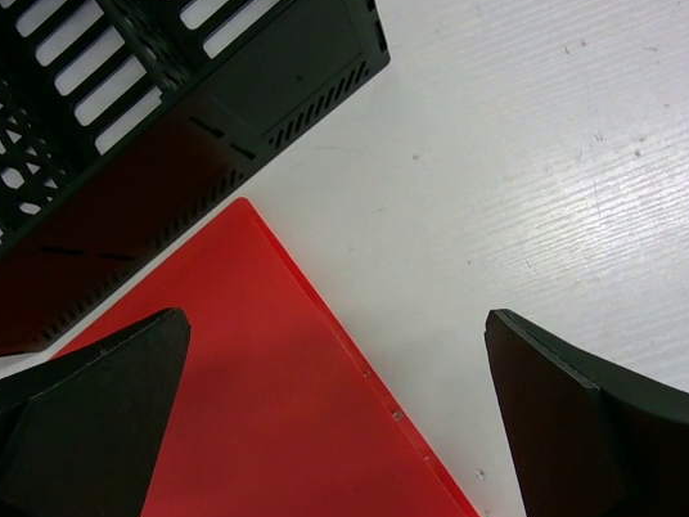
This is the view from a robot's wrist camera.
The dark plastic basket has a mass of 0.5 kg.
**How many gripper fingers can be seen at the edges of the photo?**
There are two gripper fingers.

**Okay, the surface at (112,171) versus the surface at (152,197): which one's closer to the camera?**
surface at (112,171)

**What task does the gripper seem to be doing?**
Probably handling the flat red item beside the basket.

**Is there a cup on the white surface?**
No, there isn't.

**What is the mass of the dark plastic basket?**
The dark plastic basket has a mass of 0.5 kg.

